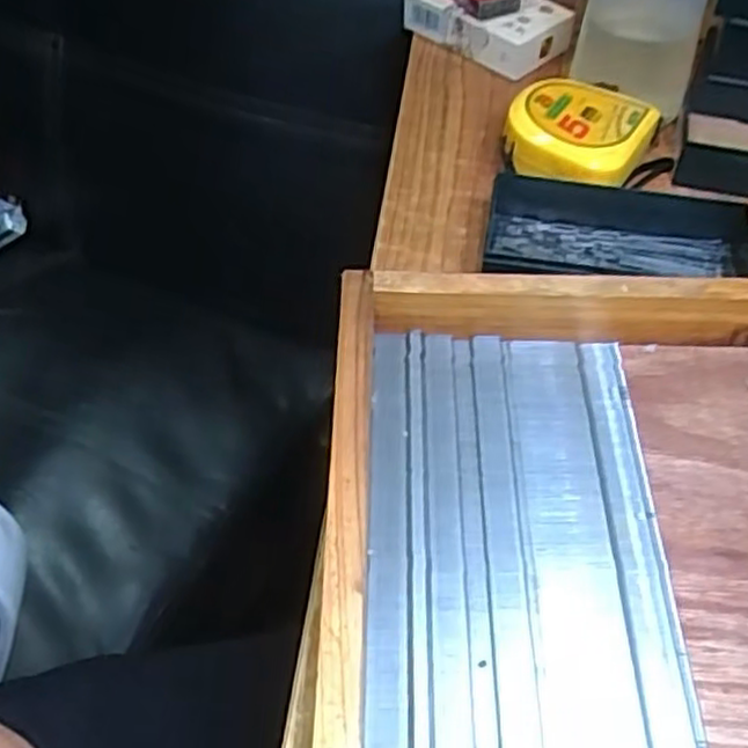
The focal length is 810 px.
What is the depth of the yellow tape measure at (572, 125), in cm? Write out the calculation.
Endpoints: (504, 122), (652, 140)
Real size ~ 7.5 cm
Size in pixels = sqrt((652 - 504)**2 + (140 - 122)**2) = 149 px
Distance from the camera = focal length * real size / size in pixels = 810 * 7.5 / 149 = 40.8 cm
